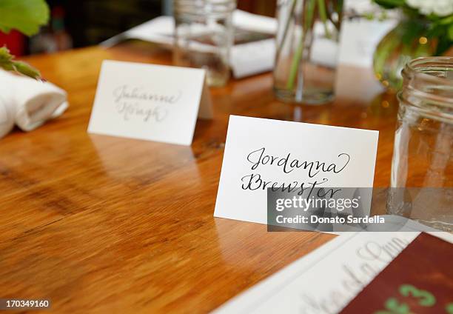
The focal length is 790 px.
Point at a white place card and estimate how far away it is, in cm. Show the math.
Pixel: (289, 163)
Opposite edges: (220, 178), (377, 145)
Apparent span = sqrt((377 - 220)^2 + (178 - 145)^2) = 160 px
Real span: about 9.0 cm
Depth = focal length * real span / apparent span = 790 * 9.0 / 160 = 44.4 cm
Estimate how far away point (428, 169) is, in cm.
43.9
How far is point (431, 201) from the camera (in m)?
0.440
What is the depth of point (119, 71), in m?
0.579
